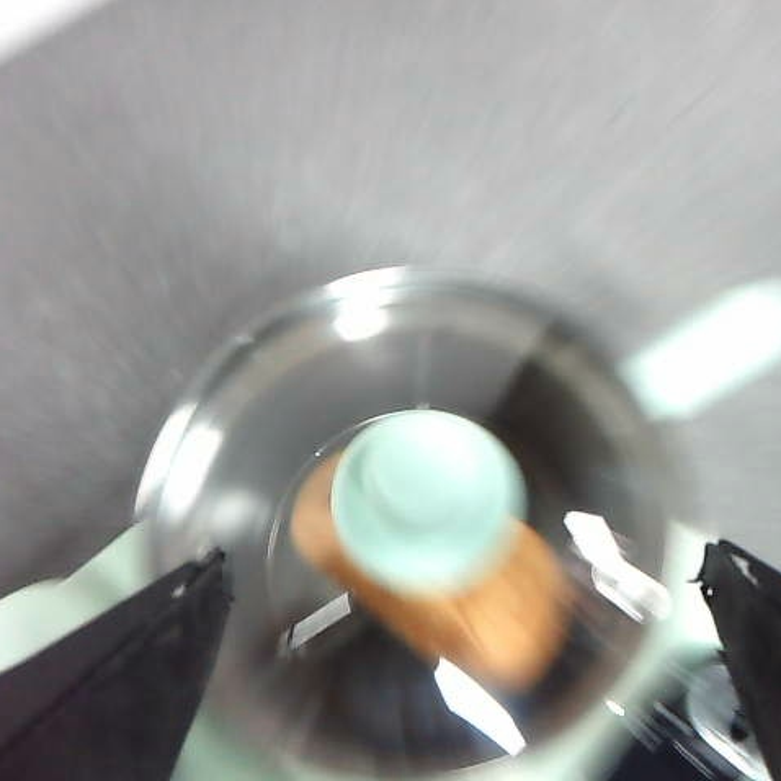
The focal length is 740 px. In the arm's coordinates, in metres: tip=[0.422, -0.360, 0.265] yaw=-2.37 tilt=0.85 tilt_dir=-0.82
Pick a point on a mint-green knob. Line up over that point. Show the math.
Mint-green knob: pixel (427, 494)
Going straight down, the gripper lands at: (468, 662)
Error right in the picture ≈ -0.010 m
Error up in the picture ≈ 0.029 m
Picture right, in the arm's axes = (cos(yaw), sin(yaw)) = (cos(-2.37), sin(-2.37)) = (-0.717, -0.697)
Picture up, in the arm's axes = (-sin(yaw), cos(yaw)) = (0.697, -0.717)
Move = error right × picture right + error up × picture up = -0.010 × (-0.717, -0.697) + 0.029 × (0.697, -0.717) = (0.027, -0.014) m
New position = tip + move = (0.422, -0.360) + (0.027, -0.014) = (0.449, -0.374) m
Distance to move = √(0.027² + (-0.014)²) = 0.030 m
Lined up already (within 0.02 m)? 0.030 ≥ 0.02, so no
